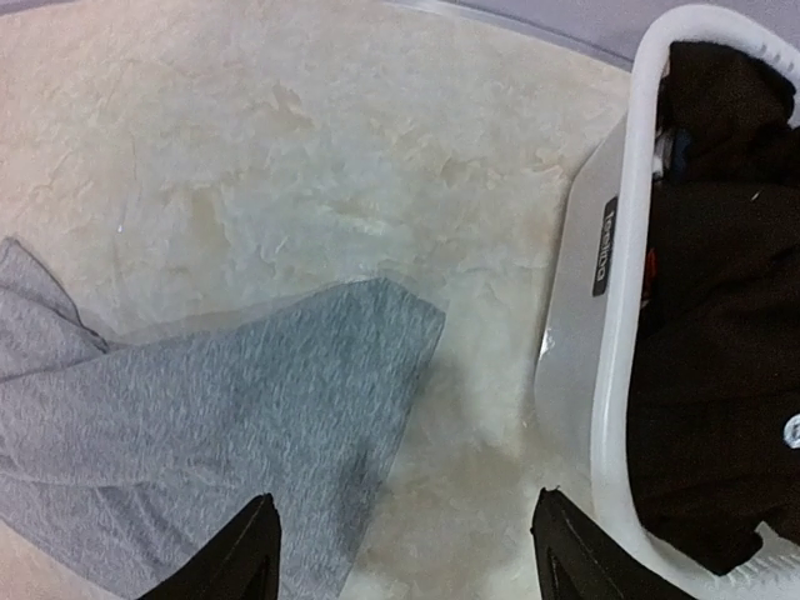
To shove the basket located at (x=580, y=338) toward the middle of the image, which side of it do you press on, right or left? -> right
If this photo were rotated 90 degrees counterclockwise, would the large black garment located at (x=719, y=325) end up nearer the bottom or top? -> top
